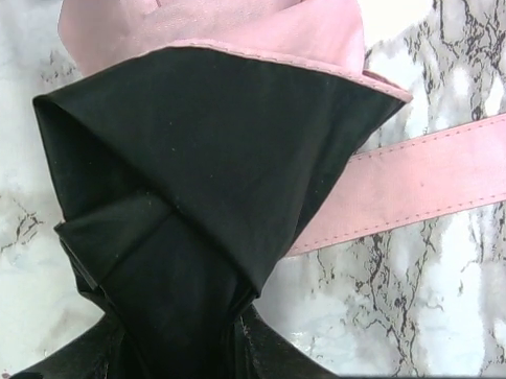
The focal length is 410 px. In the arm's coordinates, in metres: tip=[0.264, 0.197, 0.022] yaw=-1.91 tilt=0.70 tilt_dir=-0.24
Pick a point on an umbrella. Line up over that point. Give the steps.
Umbrella: pixel (202, 149)
Going straight down, the gripper lands at: (192, 288)
Offset right in the picture ≈ 0.011 m
Offset up in the picture ≈ 0.050 m
Picture right, in the arm's axes = (cos(yaw), sin(yaw)) = (cos(-1.91), sin(-1.91)) = (-0.333, -0.943)
Picture up, in the arm's axes = (-sin(yaw), cos(yaw)) = (0.943, -0.333)
Move = offset right · picture right + offset up · picture up = 0.011 · (-0.333, -0.943) + 0.050 · (0.943, -0.333) = (0.043, -0.027) m
Target = tip + move = (0.264, 0.197) + (0.043, -0.027) = (0.307, 0.170) m
Length of the move = √(0.043² + (-0.027)²) = 0.051 m
Lined up to begin with (within 0.02 m)? 0.051 ≥ 0.02, so no
